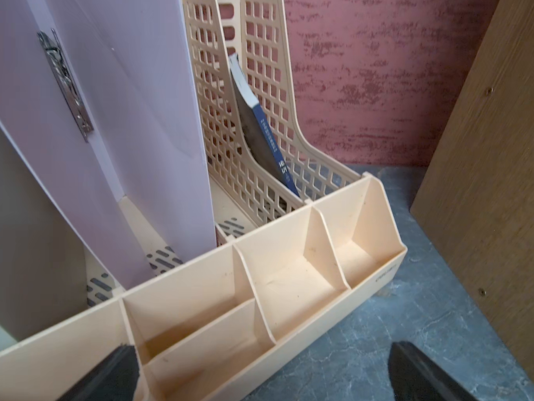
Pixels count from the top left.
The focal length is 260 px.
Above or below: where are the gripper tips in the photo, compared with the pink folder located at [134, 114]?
below

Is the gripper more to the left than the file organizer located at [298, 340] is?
yes

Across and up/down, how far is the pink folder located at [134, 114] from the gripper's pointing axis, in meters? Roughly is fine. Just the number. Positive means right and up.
[-0.11, 0.05]

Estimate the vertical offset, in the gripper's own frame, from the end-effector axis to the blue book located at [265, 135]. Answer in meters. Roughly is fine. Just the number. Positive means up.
0.04

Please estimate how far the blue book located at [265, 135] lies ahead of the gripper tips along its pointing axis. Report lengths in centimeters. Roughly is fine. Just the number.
16

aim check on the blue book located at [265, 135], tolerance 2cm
no

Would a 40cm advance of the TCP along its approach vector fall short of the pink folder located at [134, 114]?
no

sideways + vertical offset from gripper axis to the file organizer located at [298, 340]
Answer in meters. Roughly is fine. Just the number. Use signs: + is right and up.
[0.03, -0.09]

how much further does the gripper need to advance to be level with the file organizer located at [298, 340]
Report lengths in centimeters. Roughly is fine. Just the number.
8

